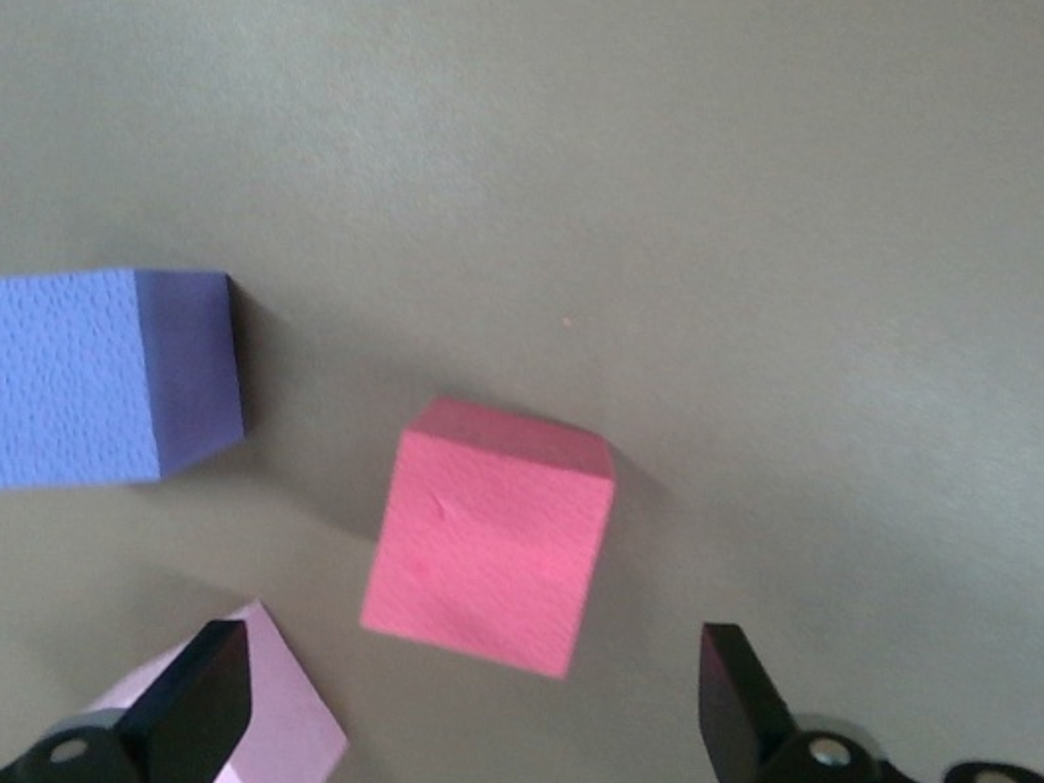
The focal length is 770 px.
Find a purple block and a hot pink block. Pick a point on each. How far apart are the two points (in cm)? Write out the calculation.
Purple block: at (87, 376), depth ≈ 21.6 cm
Hot pink block: at (501, 497), depth ≈ 21.3 cm
Gap across the image ≈ 12.2 cm
Depth gap = 21.6 - 21.3 = 0.3 cm
Total distance = √(gap across the image² + depth gap²) = √(12.2² + 0.3²) = 12.2 cm
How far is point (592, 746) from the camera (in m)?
0.281
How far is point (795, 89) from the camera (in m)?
0.251
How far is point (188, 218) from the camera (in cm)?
26.9
